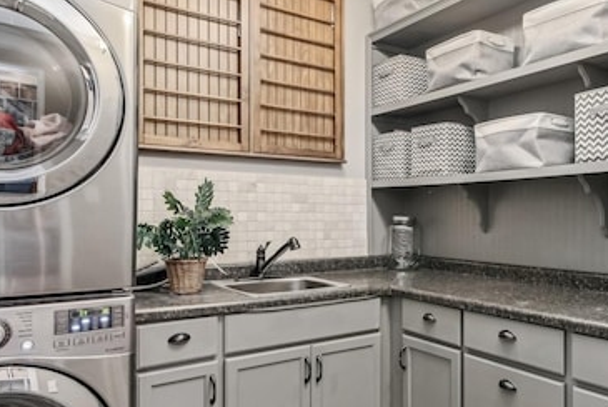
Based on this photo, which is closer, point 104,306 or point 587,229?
point 104,306

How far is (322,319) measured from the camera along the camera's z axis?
84.8 inches

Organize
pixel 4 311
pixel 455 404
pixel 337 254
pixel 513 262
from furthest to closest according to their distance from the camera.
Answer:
pixel 337 254 > pixel 513 262 > pixel 455 404 > pixel 4 311

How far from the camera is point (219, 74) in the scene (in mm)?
2596

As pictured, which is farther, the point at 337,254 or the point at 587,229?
the point at 337,254

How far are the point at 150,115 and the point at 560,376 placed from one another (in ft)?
6.57

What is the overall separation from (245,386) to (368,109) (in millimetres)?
1779

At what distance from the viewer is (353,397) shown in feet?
7.32

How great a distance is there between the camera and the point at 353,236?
300 cm

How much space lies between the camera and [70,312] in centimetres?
148

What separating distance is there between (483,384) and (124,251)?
53.7 inches

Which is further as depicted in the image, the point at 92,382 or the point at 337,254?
the point at 337,254

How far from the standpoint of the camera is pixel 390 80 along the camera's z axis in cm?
287

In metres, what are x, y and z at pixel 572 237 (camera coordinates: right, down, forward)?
(1.24, 0.16, 2.19)

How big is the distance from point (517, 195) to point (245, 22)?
165 cm

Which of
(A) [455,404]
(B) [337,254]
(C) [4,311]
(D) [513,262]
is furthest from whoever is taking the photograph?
(B) [337,254]

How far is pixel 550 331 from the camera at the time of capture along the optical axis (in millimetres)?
1603

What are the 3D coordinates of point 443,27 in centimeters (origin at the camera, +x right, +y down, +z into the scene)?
(79, -99, 276)

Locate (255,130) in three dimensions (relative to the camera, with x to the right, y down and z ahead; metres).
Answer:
(-0.24, -0.38, 2.67)

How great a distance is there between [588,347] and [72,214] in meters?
1.59

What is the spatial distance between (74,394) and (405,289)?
135 centimetres

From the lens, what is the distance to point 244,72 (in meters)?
2.64

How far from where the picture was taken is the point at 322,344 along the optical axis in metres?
2.15
